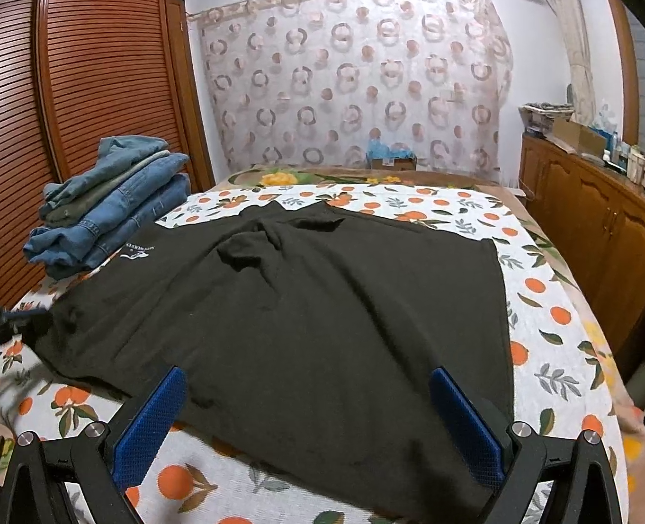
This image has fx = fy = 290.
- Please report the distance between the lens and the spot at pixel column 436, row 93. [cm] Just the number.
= 163.0
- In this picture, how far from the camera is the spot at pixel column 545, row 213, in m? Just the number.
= 1.399
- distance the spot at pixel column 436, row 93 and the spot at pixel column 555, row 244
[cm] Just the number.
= 119.6
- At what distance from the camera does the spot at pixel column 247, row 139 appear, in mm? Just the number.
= 2143
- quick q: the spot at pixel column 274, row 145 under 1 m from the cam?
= nope
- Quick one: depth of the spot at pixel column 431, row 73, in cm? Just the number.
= 157.0
